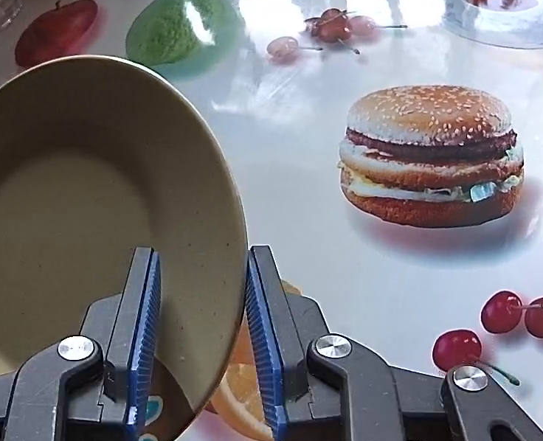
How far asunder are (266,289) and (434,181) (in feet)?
0.432

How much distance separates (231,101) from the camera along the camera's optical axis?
0.821 feet

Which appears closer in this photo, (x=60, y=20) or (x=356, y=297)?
(x=356, y=297)

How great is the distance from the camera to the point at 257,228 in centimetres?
21.4

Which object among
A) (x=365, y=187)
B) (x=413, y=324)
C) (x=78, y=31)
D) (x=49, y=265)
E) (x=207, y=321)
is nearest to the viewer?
(x=207, y=321)

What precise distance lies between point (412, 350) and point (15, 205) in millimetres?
167

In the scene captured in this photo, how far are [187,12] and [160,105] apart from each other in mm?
199

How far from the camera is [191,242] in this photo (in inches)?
4.95

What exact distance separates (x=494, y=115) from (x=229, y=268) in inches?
6.77

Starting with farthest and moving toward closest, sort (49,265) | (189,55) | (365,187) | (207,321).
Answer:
(189,55) → (365,187) → (49,265) → (207,321)

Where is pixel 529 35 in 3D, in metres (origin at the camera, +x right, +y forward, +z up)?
(0.163, 0.229, 0.102)

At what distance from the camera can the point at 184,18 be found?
0.960 ft

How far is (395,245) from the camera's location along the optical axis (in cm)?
19.7

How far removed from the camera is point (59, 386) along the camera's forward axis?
0.226 feet

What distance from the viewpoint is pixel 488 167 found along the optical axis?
7.96 inches

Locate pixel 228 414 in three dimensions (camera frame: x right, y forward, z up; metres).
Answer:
(-0.015, 0.179, -0.082)

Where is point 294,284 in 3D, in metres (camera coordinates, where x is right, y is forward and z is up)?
(0.011, 0.198, -0.028)

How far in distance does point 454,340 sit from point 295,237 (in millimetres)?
86

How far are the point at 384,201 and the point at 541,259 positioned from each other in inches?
3.20

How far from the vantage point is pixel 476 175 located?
0.202 meters

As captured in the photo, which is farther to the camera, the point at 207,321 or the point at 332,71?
the point at 332,71

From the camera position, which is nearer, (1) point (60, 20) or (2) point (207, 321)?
(2) point (207, 321)

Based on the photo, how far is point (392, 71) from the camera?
0.781ft
